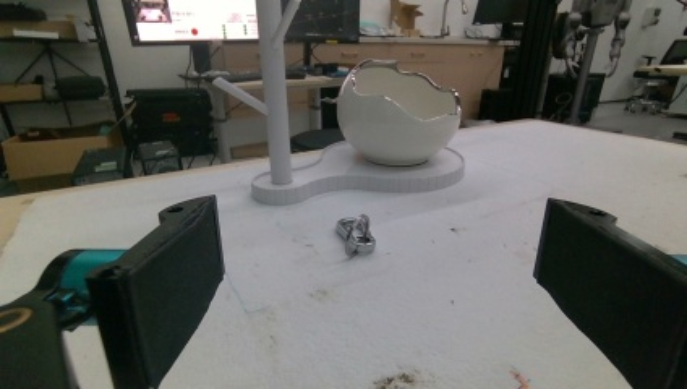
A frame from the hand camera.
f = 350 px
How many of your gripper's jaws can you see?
I can see two jaws, one on each side.
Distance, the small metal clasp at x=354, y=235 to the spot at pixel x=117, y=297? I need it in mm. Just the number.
209
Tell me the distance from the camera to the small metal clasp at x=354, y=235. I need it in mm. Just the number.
259
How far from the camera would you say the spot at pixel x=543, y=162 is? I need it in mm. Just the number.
447
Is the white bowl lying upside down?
No, its opening faces up.
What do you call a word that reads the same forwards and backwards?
A palindrome.
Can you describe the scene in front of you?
I'm looking over a table with a white, slightly stained covering, where a small shiny metal item lies in front of a grey stand with a jagged-rimmed white bowl on its base. My dark gripper jaws are at either side. Behind the table is a cluttered room with screens, shelves, a cardboard box and other equipment.
